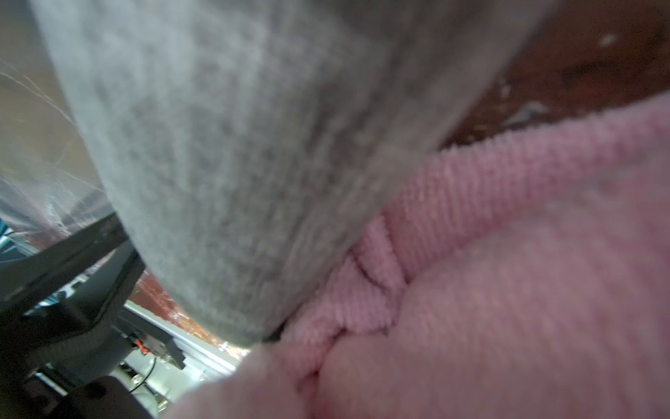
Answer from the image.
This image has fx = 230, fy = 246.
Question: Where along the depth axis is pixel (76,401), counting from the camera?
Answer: Somewhere near 91 millimetres.

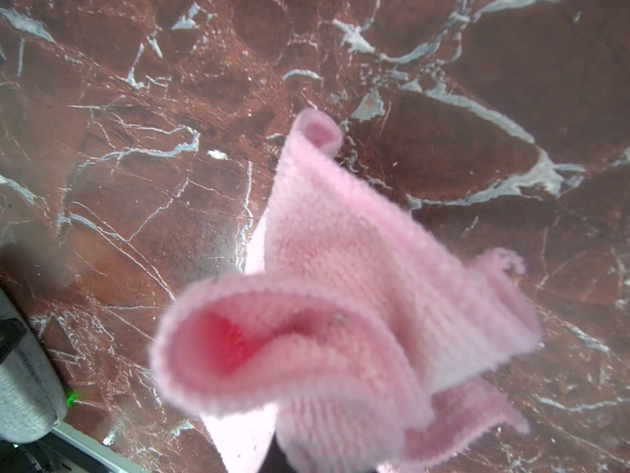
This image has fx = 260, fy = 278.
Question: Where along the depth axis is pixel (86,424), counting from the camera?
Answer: Somewhere near 268 millimetres.

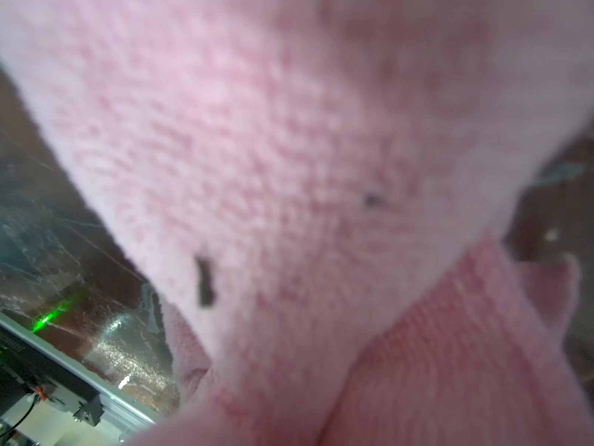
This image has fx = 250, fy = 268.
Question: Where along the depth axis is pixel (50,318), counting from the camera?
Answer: Somewhere near 197 millimetres.

